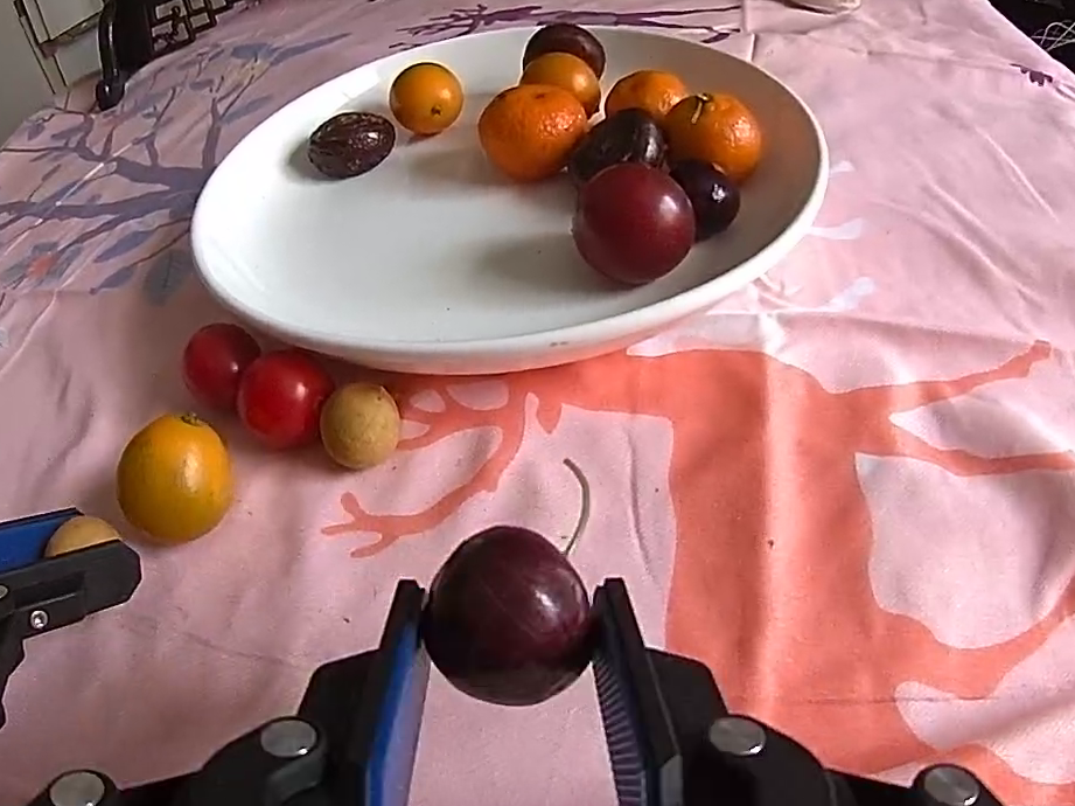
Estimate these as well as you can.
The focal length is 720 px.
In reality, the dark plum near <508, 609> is 1.1 inches wide.
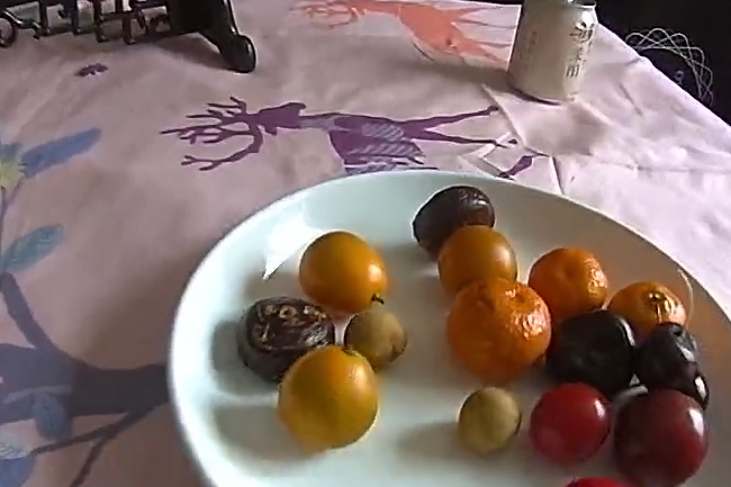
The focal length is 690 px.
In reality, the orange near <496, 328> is 1.7 inches wide.
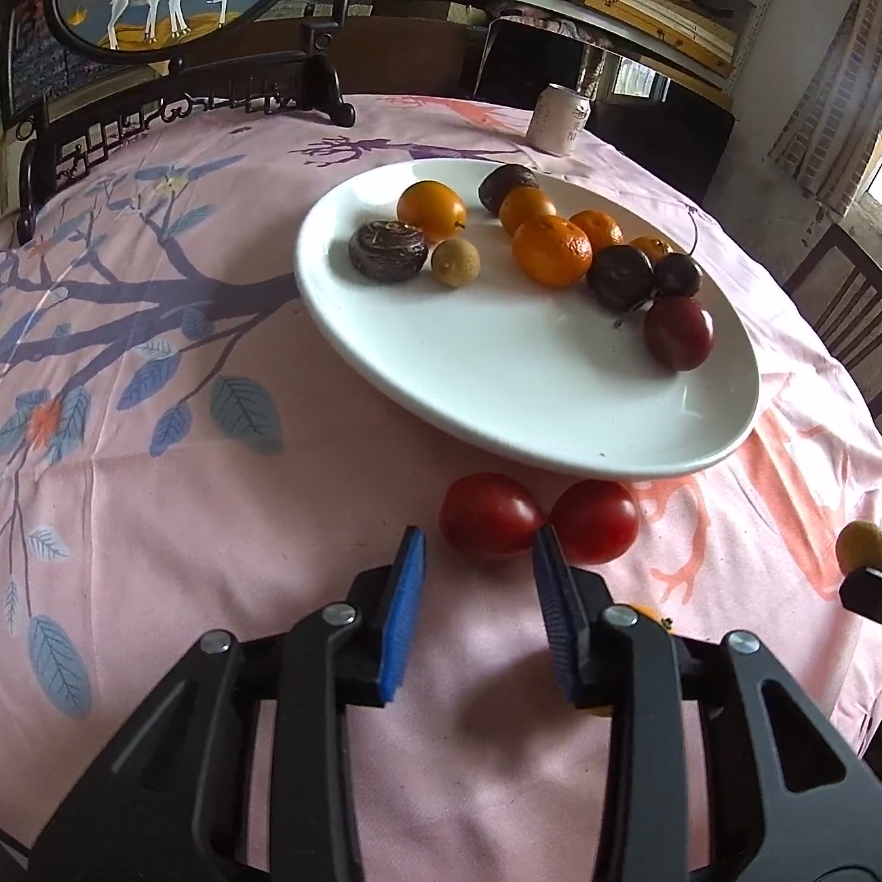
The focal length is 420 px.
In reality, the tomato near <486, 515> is 1.3 inches wide.
